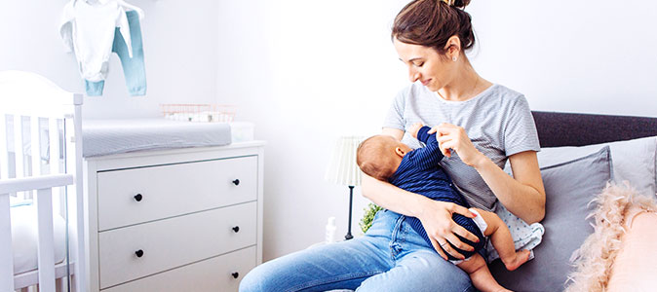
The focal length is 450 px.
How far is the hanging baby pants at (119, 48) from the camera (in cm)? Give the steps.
Endpoints: (131, 10), (132, 95)
True size ~ 39.2 cm
Size in the image = sqrt((132 - 131)**2 + (95 - 10)**2) = 85 px
Distance from the camera = focal length * true size / size in the image = 450 * 39.2 / 85 = 207.5 cm
